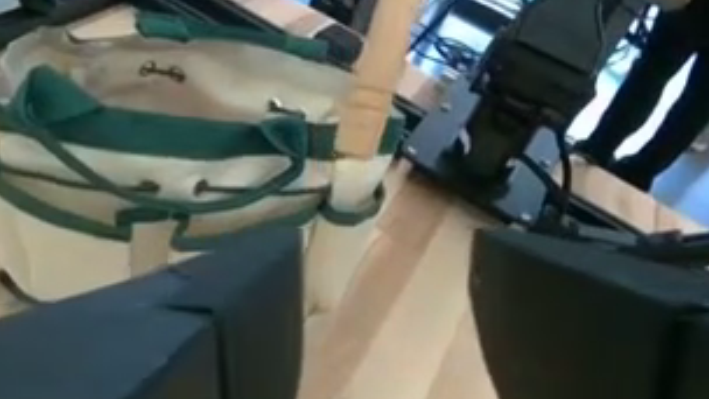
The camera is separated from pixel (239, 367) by 66 mm.
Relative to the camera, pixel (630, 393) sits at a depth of 66 mm.
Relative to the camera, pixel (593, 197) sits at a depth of 727 mm.
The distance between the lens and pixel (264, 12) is 768 mm.
